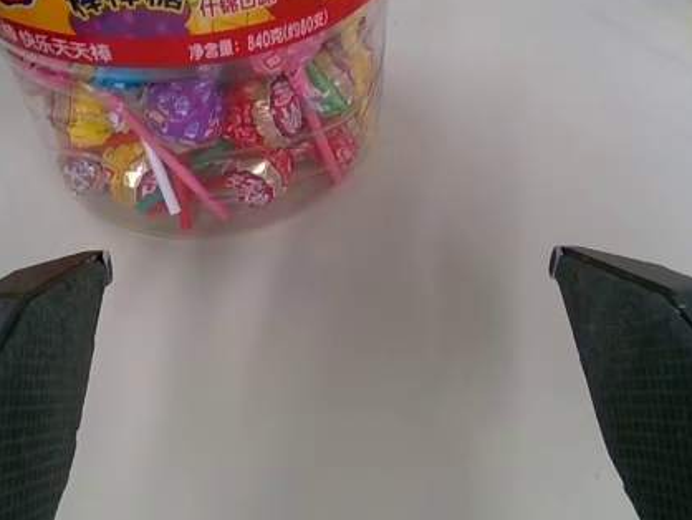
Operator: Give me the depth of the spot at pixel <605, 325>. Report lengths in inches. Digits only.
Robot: 3.6
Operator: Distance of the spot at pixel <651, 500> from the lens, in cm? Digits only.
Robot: 7.9
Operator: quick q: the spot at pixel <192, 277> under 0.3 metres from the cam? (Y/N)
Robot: Y
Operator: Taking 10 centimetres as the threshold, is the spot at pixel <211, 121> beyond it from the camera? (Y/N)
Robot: Y
